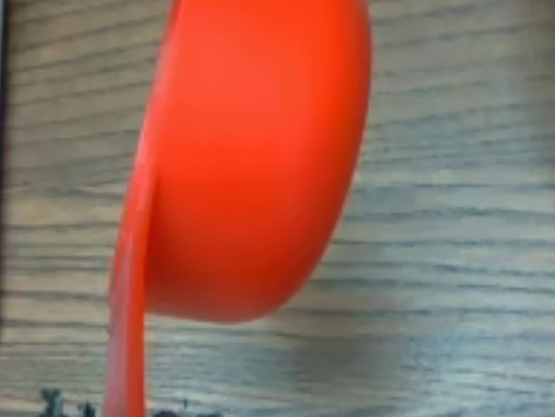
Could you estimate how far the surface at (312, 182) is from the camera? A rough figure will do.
5 in.

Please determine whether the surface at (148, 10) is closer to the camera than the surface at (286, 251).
No.

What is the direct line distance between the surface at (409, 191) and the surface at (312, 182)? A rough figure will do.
7 in.

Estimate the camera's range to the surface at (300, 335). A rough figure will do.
11 in.

